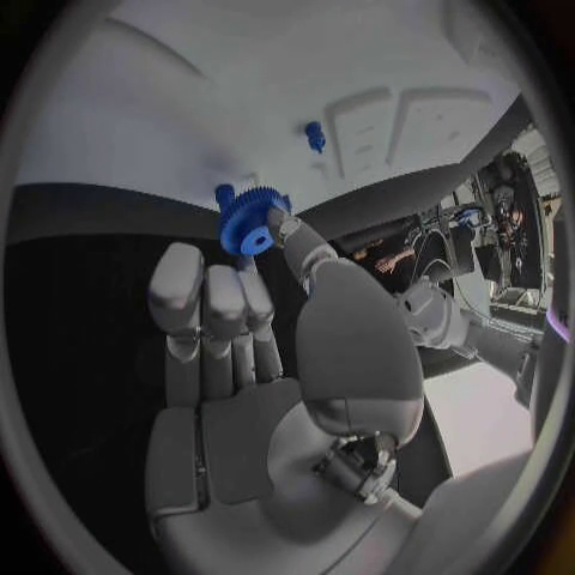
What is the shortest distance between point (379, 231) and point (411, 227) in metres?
0.302

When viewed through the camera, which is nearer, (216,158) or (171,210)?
(216,158)

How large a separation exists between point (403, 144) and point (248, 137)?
162 mm

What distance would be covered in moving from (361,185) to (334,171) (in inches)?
2.85

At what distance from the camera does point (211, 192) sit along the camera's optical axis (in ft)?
0.515

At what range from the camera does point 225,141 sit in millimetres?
102

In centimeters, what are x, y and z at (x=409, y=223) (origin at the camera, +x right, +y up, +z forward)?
(104.3, 42.1, 105.4)

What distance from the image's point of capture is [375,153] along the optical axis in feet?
0.462

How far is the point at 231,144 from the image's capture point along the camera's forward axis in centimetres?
10.6

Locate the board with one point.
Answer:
[167, 120]

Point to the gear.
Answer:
[249,218]

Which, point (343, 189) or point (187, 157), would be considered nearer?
point (187, 157)

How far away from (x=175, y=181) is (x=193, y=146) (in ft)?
0.133

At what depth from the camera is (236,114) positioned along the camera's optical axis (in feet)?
0.272

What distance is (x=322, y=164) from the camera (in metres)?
0.161

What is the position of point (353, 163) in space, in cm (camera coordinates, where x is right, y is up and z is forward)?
(8.3, 11.5, 15.7)

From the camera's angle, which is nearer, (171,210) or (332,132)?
(332,132)

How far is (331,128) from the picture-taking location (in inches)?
4.32

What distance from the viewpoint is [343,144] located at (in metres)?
0.123
